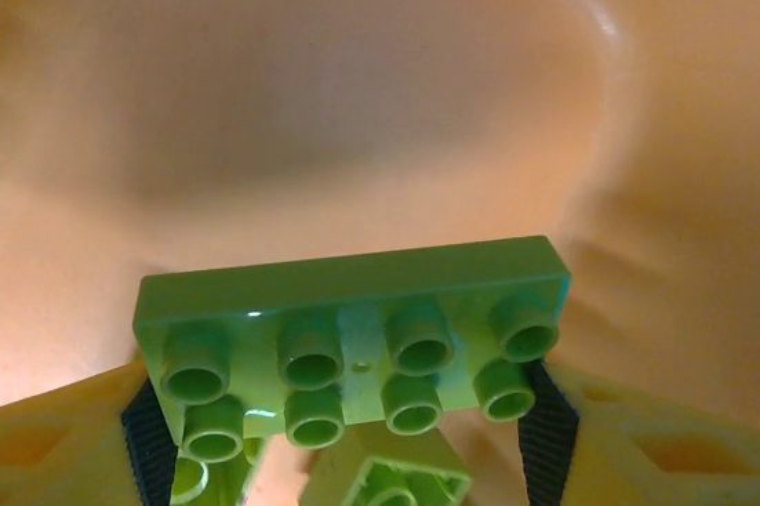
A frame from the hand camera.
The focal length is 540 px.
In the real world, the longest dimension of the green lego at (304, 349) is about 6.0 cm.
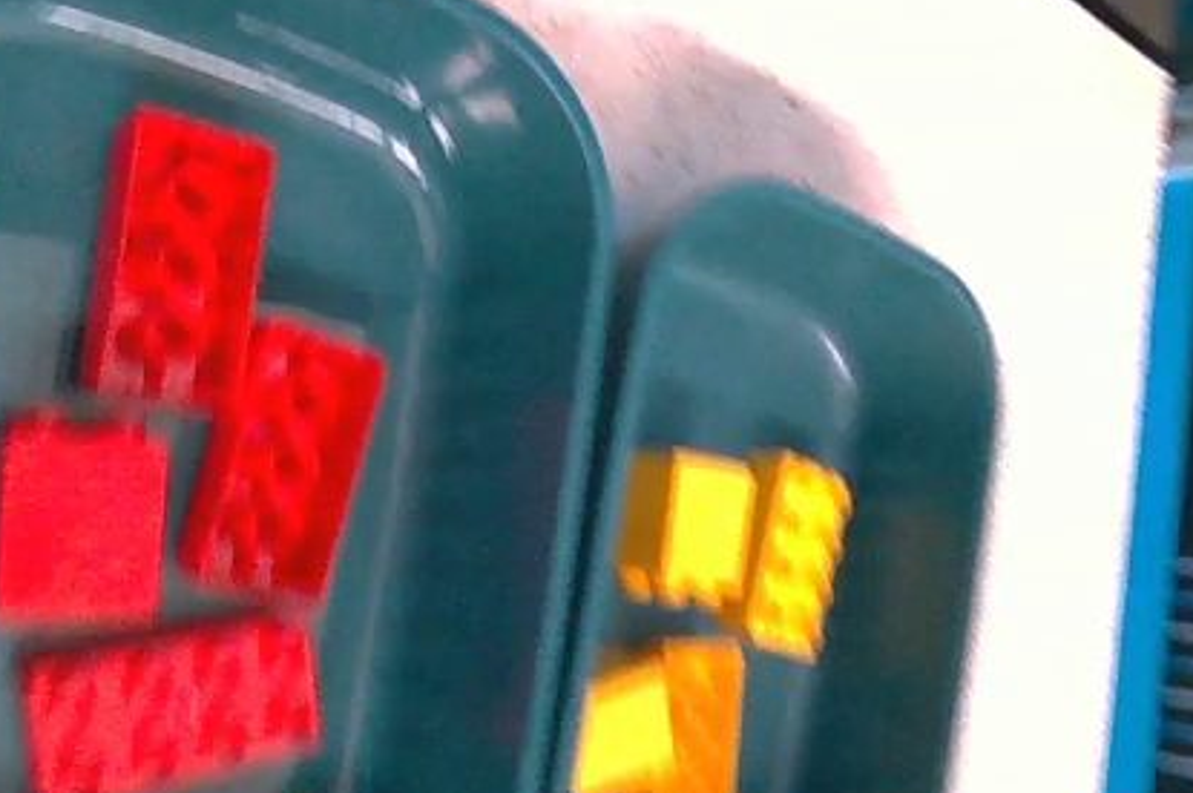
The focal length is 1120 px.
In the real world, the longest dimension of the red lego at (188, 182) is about 6.5 cm.
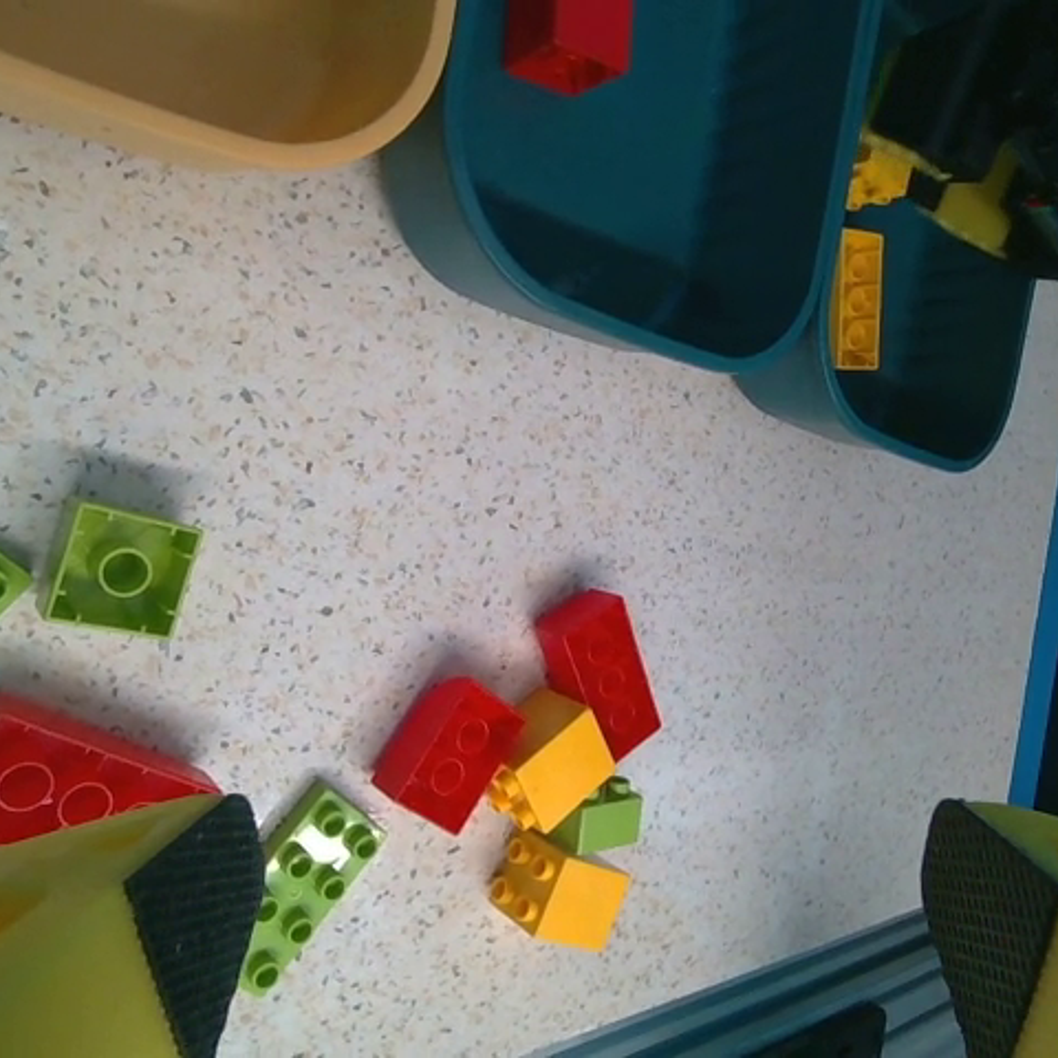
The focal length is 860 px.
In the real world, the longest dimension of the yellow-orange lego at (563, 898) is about 5.0 cm.
